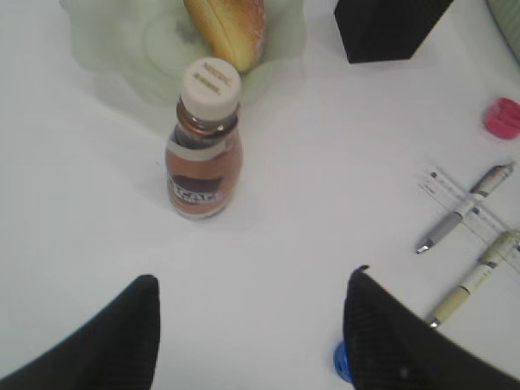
Operator: I need the approach-axis distance from the fingertips to the bread. Measure in centimetres. Round it.
Robot: 31 cm
Operator: Estimate how far from the lens the brown bottle is. Measure in centimetres. Round it.
Robot: 26 cm
Operator: How far is the brown bottle laterally from where the fingertips are in centimetres? Round it.
Robot: 3 cm to the left
